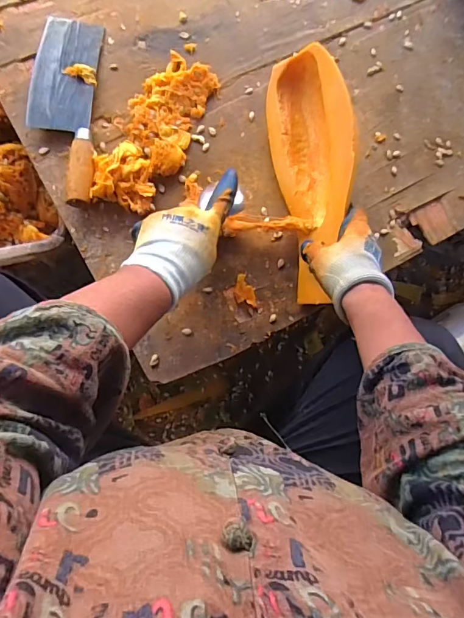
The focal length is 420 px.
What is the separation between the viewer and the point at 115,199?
0.53 meters

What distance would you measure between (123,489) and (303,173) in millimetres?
444

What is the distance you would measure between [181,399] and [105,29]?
0.62 metres

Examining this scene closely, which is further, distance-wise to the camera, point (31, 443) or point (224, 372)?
point (224, 372)

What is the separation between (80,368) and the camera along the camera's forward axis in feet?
0.98

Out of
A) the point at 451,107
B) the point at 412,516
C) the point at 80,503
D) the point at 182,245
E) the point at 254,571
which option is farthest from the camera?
the point at 451,107

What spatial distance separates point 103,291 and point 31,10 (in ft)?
1.53

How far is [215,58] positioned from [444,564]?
620 mm

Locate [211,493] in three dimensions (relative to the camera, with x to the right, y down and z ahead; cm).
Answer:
(-1.2, 11.1, 25.1)

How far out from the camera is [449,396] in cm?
33.9

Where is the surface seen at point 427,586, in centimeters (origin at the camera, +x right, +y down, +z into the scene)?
(11.1, 15.7, 23.7)

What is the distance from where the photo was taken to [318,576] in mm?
200

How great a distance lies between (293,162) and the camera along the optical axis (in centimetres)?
54.8

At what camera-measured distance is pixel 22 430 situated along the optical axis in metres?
0.26

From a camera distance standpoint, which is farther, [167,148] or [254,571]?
[167,148]

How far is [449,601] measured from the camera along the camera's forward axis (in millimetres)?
223

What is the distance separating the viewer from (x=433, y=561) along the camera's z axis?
24.8 centimetres

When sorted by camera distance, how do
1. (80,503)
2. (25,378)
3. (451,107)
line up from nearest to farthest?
(80,503), (25,378), (451,107)

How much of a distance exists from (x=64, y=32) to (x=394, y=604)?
706 mm

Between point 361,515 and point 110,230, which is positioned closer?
point 361,515

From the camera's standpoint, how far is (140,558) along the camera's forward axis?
0.628 feet

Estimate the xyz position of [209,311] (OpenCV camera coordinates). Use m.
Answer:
(-0.030, 0.003, 0.543)

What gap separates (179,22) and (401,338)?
529 mm
